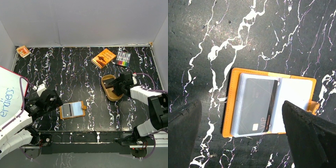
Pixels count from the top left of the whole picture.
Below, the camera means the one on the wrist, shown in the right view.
[INFO] fingertips to the open card holder located at (230, 105) along approach axis: 3 cm
[INFO] the open card holder located at (230, 105) left/right of gripper: Left
